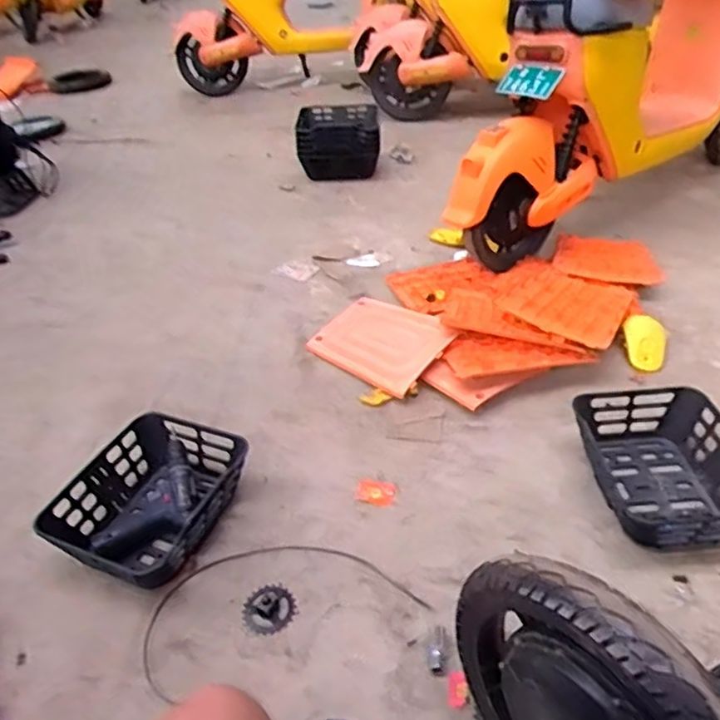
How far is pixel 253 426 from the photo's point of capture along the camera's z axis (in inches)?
54.62

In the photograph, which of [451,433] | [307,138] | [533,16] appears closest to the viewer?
[451,433]

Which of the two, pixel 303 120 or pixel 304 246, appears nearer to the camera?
pixel 304 246

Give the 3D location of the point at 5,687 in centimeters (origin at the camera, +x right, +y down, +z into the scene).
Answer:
(-55.3, 51.1, 97.2)

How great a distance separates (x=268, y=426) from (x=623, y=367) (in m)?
0.814

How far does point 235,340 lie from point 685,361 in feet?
3.591

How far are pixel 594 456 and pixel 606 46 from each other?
39.39 inches

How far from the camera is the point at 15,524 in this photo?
1199mm

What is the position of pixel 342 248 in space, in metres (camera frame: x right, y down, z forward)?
(-0.054, -0.352, 1.961)

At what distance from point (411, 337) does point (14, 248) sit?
153.2 cm

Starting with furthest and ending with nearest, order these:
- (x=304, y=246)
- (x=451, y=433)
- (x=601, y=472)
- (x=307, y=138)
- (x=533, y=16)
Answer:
(x=307, y=138) → (x=304, y=246) → (x=533, y=16) → (x=451, y=433) → (x=601, y=472)

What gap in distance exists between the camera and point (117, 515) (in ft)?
3.948

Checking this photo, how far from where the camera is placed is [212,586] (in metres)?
1.071

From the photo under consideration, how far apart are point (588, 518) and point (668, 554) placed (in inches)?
5.47

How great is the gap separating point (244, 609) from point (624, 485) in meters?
0.727

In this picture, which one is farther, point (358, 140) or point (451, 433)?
point (358, 140)

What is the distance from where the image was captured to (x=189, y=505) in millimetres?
1167

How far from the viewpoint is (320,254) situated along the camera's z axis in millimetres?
1949

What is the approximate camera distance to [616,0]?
1.501 metres

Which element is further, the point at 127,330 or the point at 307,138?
the point at 307,138

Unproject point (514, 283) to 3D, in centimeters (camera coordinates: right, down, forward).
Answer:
(38.9, -19.4, 157.1)

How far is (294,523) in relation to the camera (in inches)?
45.72

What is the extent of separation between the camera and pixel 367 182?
2289mm
